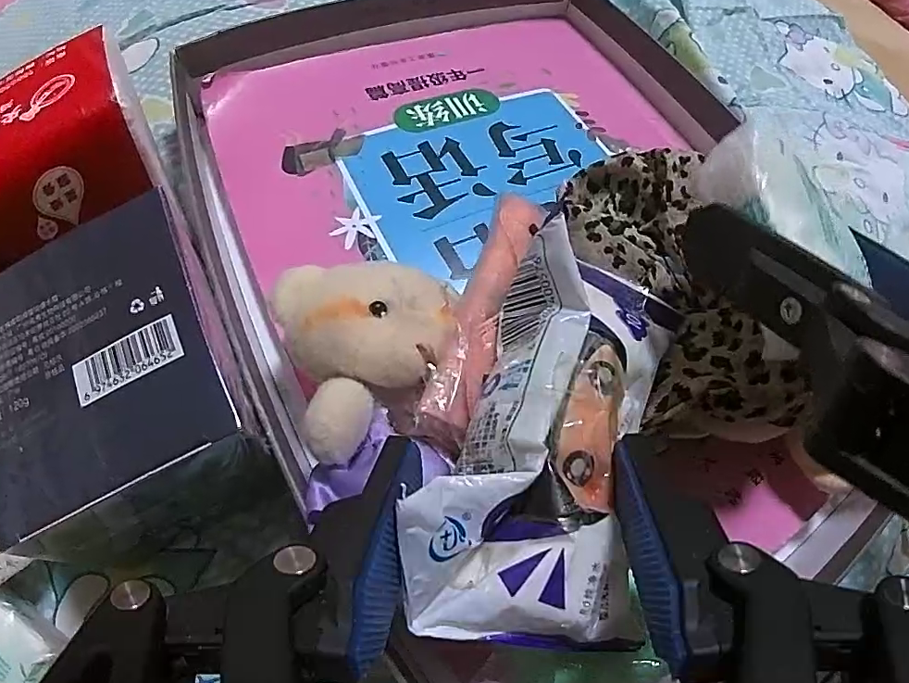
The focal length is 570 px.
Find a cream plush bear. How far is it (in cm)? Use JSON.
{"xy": [368, 329], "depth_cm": 14.5}
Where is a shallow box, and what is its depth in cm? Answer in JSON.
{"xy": [646, 46], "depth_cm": 27.1}
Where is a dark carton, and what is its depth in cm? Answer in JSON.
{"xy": [91, 361], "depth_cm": 10.3}
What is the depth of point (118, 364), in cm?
10.4
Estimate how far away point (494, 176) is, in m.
0.23
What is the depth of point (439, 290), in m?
0.16
